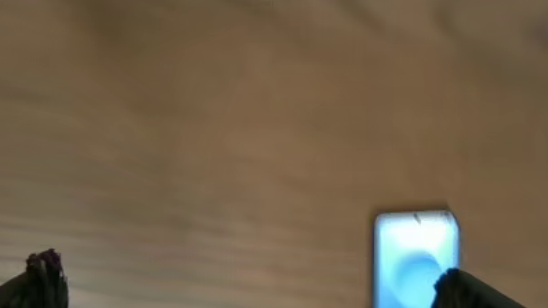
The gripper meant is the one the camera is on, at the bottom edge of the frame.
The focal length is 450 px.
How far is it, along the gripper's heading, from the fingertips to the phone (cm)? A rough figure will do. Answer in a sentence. I'd say 20 centimeters.
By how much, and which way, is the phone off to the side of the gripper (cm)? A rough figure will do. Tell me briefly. Should be 12 centimeters to the right.
